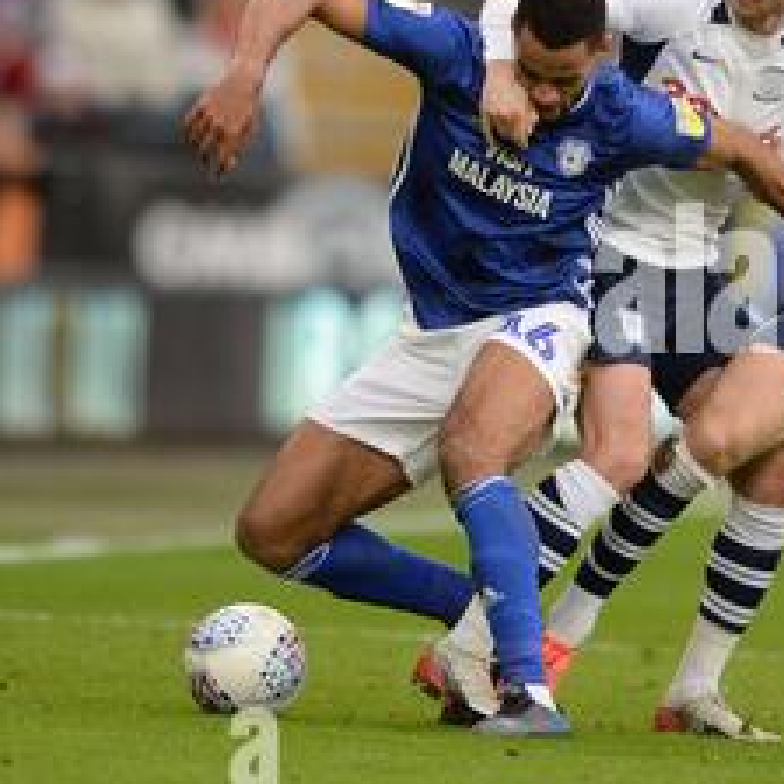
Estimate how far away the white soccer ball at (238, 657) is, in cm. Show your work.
Edge pixels: (184, 657), (306, 657)
True size ≈ 32.5 cm
Size in pixels = 306 − 184 = 122 px
Focal length ≈ 3680 px
Distance from the camera = focal length × true size / size in pixels = 3680 × 32.5 / 122 = 980.3 cm
